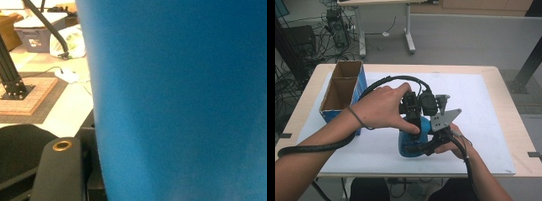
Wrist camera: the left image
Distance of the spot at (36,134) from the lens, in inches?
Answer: about 17.0 in
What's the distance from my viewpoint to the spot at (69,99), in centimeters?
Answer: about 197.2 cm
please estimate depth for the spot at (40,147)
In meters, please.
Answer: about 0.415 m
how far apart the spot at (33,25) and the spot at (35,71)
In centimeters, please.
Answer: about 79.8 cm
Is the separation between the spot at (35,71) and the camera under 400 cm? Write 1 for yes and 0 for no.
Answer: 1
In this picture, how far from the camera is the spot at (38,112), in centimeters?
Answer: about 186.3 cm
